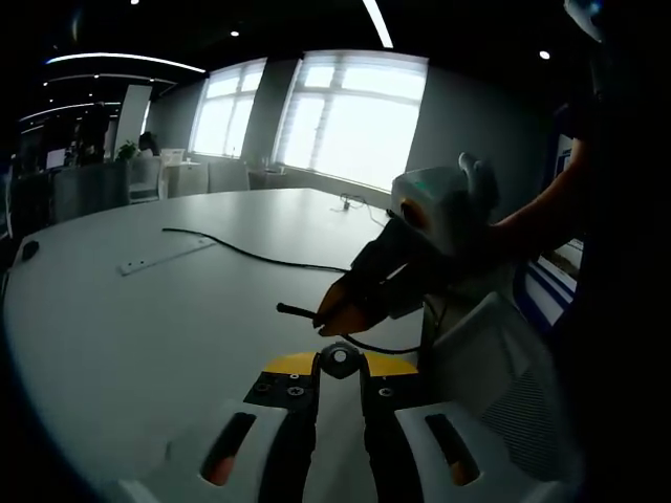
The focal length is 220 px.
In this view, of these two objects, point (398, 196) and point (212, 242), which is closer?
point (398, 196)

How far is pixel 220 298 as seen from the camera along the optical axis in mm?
365

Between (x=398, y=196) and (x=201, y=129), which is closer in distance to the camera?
(x=398, y=196)

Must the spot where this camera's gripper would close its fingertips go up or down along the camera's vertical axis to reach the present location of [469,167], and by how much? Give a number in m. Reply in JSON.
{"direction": "up", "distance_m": 0.123}

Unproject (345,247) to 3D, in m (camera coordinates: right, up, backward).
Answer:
(0.022, 0.021, -0.784)

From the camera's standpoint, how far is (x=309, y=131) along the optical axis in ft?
8.53

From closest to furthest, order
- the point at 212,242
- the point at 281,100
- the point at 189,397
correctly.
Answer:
the point at 189,397 → the point at 212,242 → the point at 281,100

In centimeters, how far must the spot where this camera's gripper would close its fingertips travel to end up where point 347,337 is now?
26.1

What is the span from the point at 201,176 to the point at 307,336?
12.054 feet

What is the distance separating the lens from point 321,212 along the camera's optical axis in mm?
1234

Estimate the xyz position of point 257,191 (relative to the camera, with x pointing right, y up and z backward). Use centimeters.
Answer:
(-57.5, 44.1, -144.3)

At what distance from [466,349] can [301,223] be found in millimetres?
791

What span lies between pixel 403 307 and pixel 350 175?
254.2 centimetres

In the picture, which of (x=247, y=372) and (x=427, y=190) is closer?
(x=427, y=190)

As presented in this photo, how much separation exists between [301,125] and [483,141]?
7.468 feet

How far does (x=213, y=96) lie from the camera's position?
3128 millimetres

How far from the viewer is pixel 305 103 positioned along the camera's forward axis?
2518mm

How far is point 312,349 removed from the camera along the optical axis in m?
0.32

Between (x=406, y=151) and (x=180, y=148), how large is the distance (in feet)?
15.37

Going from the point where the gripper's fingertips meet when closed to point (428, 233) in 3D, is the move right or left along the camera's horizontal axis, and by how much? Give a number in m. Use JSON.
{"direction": "right", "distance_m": 0.064}

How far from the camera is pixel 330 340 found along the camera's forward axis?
349 mm

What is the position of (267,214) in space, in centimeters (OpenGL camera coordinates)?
(-31.9, 17.7, -94.7)

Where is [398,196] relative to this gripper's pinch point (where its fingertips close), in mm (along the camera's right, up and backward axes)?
(43, 104, -50)

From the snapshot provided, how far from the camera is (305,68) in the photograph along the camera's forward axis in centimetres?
236.7

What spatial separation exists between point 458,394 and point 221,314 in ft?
1.31

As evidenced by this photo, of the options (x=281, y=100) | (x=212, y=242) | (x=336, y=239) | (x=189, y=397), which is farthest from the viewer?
(x=281, y=100)

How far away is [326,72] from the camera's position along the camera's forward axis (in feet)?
7.45
